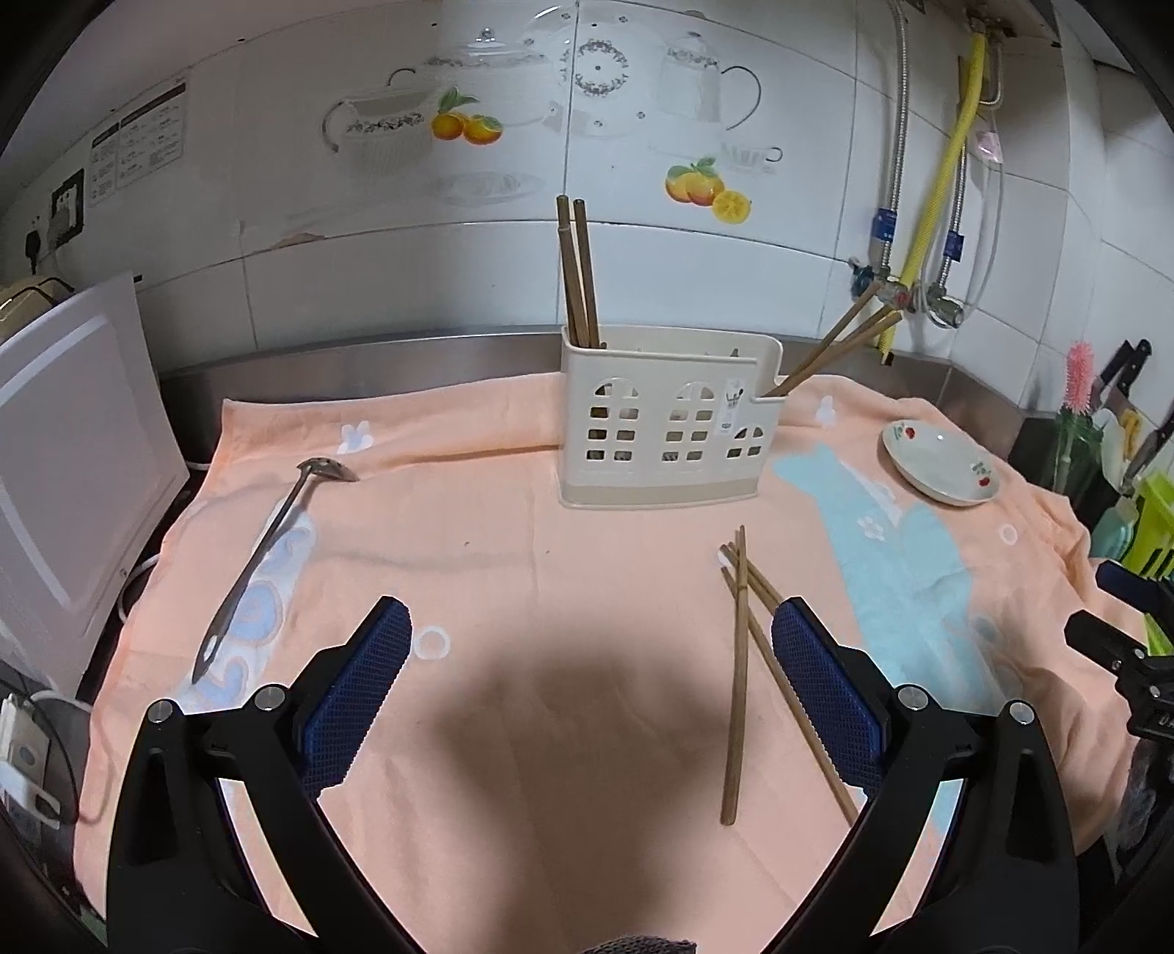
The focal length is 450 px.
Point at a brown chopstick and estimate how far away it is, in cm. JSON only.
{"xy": [735, 743], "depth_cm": 22.0}
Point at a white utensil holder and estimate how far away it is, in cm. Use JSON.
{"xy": [670, 419], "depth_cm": 34.7}
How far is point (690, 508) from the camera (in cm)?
40.1
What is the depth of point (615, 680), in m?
0.255
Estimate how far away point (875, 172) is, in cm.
38.3
